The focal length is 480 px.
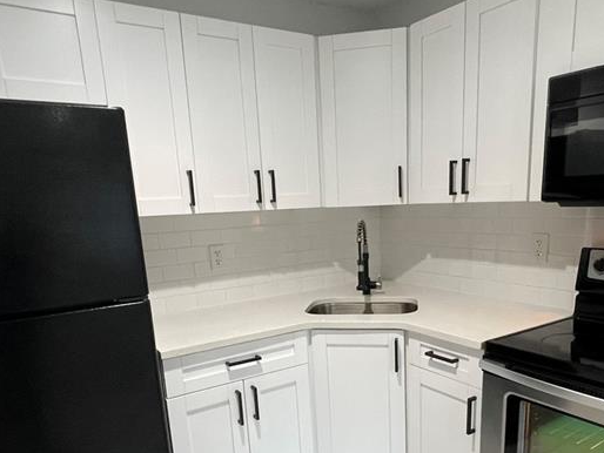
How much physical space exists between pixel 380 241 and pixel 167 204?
1.38 m

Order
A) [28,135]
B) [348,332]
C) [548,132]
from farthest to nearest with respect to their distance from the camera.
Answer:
1. [348,332]
2. [548,132]
3. [28,135]

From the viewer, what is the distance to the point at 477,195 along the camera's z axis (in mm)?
2042

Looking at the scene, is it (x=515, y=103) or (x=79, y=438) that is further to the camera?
(x=515, y=103)

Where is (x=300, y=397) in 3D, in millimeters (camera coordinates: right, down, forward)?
(-4, 772, 2056)

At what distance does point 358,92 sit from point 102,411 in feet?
5.86

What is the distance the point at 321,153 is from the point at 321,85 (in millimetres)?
317

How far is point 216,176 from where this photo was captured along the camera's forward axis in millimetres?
2243

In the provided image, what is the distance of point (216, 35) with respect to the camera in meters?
2.25

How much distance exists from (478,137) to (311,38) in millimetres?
946

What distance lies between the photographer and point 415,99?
2323 millimetres

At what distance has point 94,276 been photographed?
1.46 metres

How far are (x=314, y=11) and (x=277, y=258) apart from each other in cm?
135

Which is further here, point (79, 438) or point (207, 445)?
point (207, 445)

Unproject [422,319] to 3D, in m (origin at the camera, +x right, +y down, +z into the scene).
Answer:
(0.51, 0.40, 1.95)

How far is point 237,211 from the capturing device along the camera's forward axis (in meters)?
2.40

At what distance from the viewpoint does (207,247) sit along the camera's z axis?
2.49m

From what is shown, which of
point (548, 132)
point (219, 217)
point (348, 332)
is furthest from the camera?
point (219, 217)

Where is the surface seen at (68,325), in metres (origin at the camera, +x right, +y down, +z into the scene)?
(-0.67, 0.30, 1.41)

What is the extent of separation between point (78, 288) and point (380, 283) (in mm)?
1721

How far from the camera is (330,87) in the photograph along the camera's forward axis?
2.48m

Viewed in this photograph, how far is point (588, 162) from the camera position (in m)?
1.58

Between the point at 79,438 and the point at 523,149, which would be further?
the point at 523,149
